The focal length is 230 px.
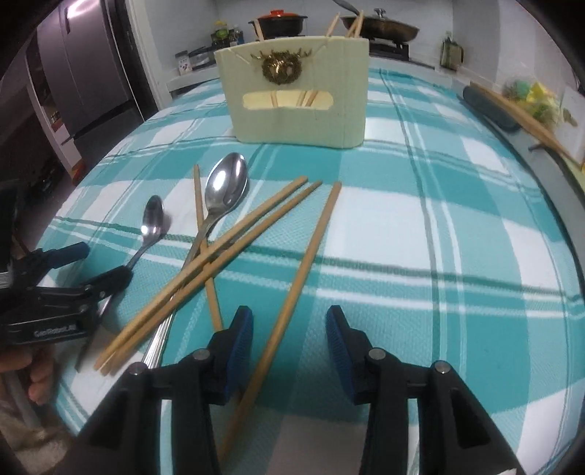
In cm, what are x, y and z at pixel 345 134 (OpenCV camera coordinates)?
(5.9, -12.3, 20.5)

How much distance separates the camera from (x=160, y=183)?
22.6 centimetres

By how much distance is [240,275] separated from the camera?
0.14 meters

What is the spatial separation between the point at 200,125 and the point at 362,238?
331 millimetres

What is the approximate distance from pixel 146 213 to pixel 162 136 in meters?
0.26

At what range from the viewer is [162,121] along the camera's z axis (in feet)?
1.29

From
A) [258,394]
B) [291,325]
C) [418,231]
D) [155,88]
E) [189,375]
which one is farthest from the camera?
[155,88]

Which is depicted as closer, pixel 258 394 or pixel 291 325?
pixel 258 394

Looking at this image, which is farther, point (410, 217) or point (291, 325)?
point (410, 217)

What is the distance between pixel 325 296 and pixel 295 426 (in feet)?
0.25

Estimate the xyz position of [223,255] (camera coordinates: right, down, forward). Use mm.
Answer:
(-44, 2, 147)

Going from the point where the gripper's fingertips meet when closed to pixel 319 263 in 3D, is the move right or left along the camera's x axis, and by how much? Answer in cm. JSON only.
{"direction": "right", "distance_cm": 1.8}

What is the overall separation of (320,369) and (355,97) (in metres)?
0.23

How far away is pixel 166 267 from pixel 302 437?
147 mm

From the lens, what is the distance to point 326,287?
0.439 ft

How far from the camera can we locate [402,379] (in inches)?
2.42

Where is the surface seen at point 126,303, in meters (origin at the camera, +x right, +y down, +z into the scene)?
(-0.127, 0.040, 0.138)

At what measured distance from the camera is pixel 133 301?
5.48 inches

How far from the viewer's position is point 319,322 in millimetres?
122

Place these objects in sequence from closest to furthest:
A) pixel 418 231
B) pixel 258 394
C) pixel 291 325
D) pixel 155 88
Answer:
pixel 258 394, pixel 291 325, pixel 418 231, pixel 155 88

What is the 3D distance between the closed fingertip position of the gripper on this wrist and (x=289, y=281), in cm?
2.1

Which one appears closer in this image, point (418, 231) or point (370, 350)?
point (370, 350)

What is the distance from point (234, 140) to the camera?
26.0 cm

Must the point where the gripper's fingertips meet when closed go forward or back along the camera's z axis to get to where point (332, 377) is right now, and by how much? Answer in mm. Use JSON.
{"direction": "back", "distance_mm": 26}

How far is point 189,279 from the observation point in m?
0.14

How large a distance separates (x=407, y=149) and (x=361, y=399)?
0.26 metres

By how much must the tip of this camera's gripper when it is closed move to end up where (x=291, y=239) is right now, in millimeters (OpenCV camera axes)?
(1, -46, 28)
